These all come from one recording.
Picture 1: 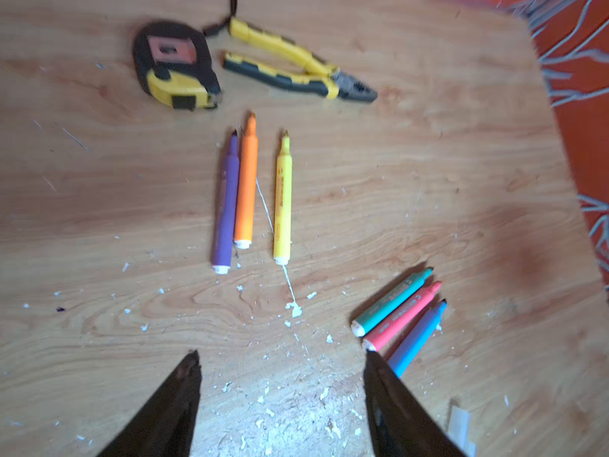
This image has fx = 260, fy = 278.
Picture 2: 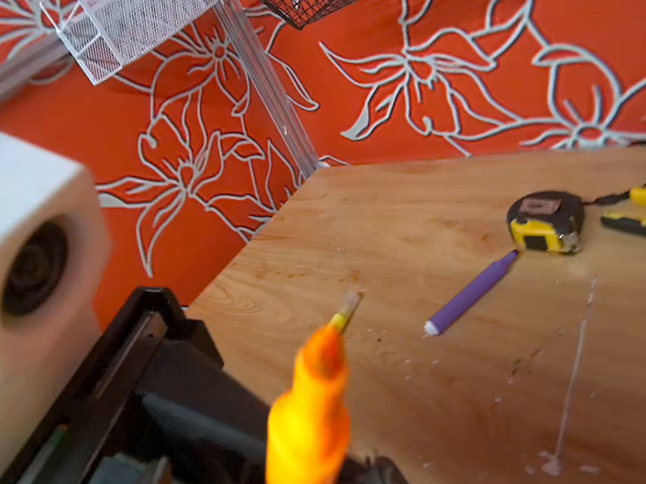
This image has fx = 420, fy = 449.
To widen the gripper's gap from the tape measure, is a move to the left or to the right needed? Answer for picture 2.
Left.
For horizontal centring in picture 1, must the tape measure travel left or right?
Right.
